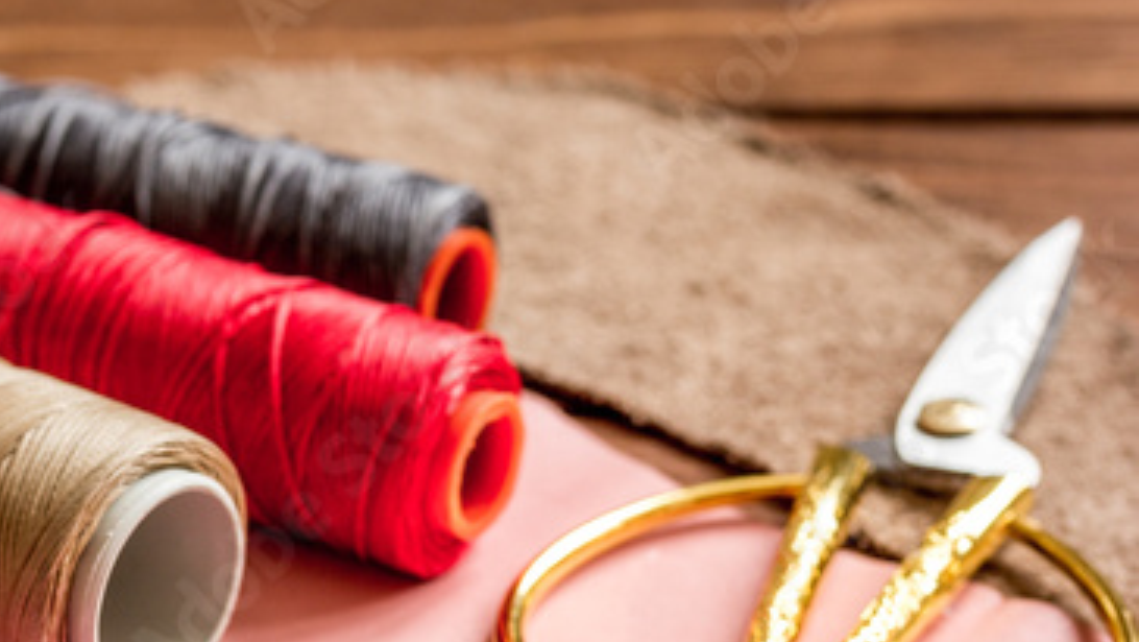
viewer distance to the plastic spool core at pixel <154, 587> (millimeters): 322
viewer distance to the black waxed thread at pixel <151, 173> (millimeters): 377
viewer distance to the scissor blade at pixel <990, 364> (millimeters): 345
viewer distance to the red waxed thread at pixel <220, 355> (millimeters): 339
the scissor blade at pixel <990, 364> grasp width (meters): 0.013
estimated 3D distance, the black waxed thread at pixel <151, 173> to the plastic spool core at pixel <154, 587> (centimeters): 7.9
